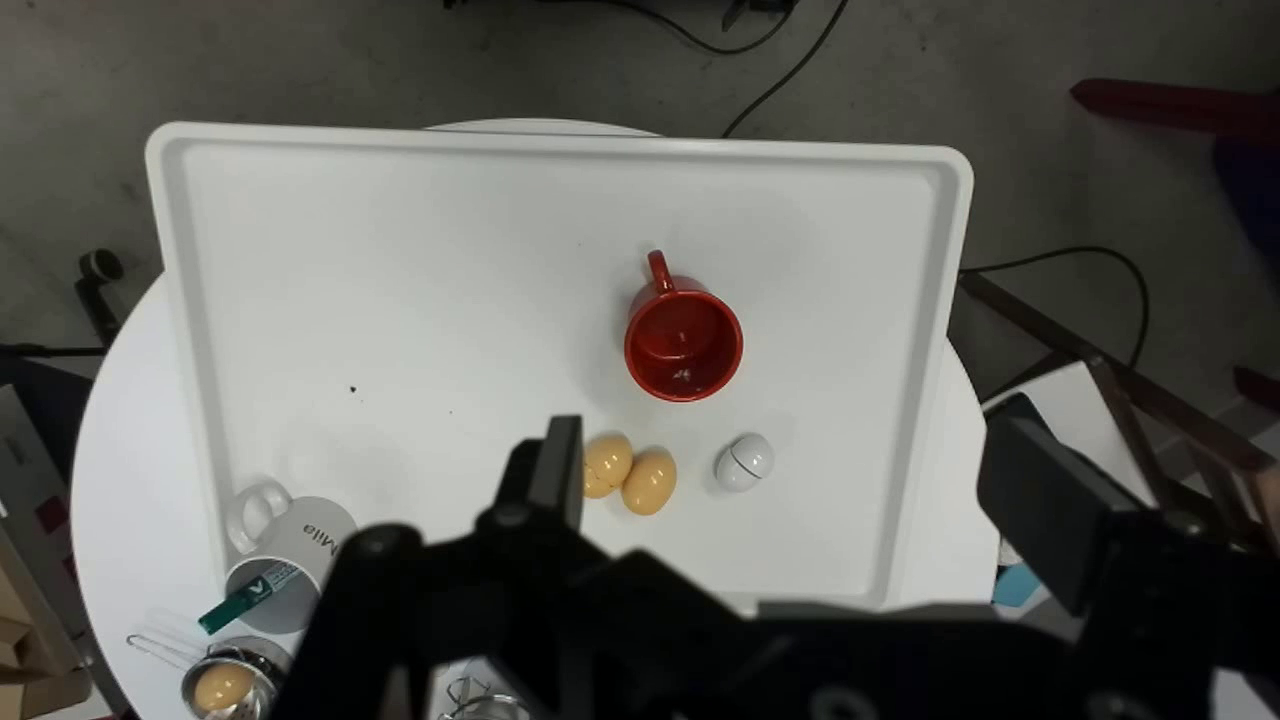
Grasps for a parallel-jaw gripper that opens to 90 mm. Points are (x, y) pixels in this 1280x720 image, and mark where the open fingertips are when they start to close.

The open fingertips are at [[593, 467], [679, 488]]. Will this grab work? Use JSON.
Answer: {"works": true}

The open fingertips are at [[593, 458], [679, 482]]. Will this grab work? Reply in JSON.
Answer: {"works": true}

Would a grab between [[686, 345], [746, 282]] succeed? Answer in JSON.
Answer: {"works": true}

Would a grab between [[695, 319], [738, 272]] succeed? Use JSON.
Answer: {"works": true}

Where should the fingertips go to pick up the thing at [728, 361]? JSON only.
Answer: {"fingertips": [[634, 295], [744, 317]]}

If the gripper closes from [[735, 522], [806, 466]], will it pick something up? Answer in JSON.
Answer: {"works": false, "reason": "misses"}

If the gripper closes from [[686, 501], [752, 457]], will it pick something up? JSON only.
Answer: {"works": false, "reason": "finger_hits_object"}

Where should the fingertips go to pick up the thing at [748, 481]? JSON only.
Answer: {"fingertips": [[708, 443], [776, 474]]}

